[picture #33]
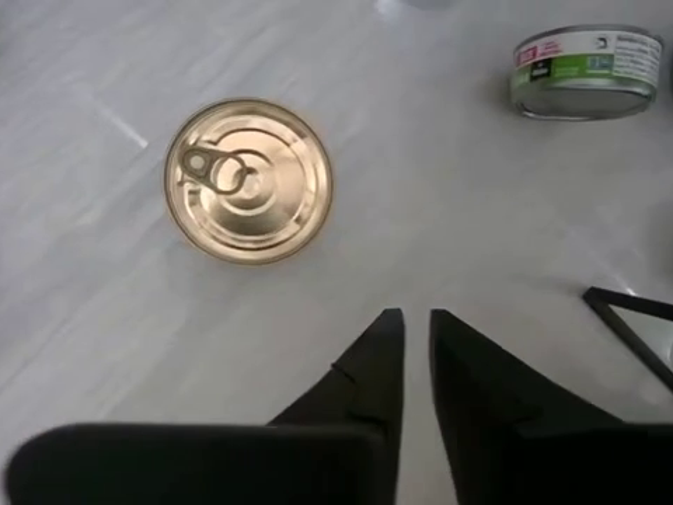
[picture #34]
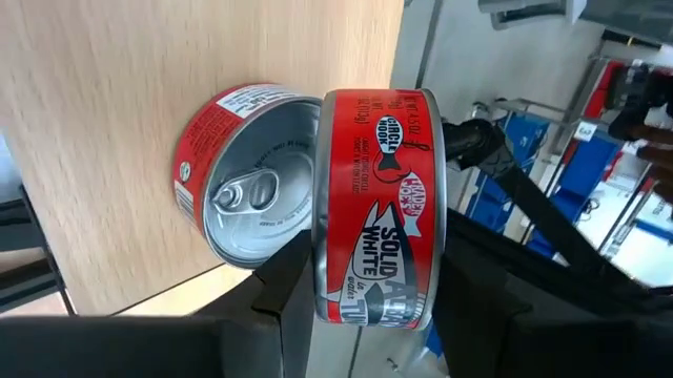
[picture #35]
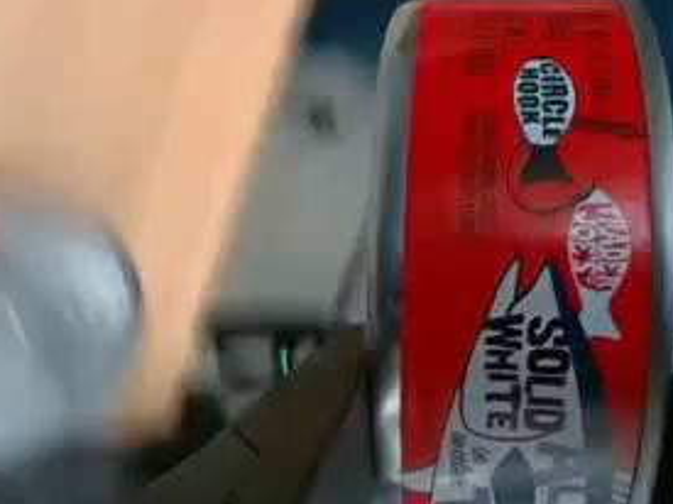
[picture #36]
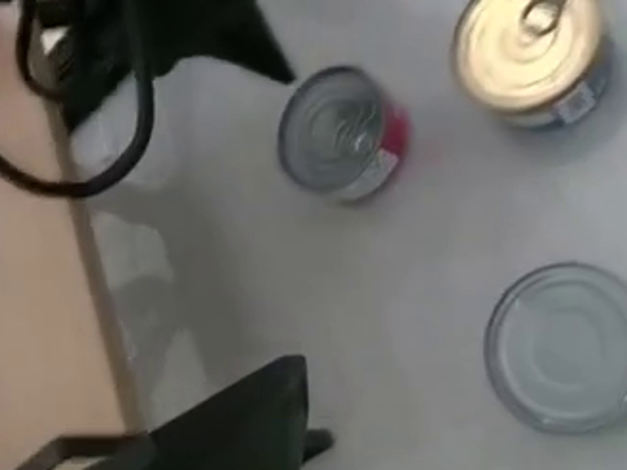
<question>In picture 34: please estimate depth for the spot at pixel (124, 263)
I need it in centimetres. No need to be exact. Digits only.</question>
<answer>15</answer>
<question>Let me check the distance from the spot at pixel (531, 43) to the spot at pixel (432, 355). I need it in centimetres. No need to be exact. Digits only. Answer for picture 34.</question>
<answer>353</answer>
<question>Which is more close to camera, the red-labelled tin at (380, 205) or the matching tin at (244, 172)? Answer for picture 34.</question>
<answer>red-labelled tin</answer>
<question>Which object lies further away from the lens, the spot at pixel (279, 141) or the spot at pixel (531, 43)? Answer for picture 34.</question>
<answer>spot at pixel (531, 43)</answer>
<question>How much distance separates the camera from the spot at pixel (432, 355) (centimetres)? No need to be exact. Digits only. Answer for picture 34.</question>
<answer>415</answer>
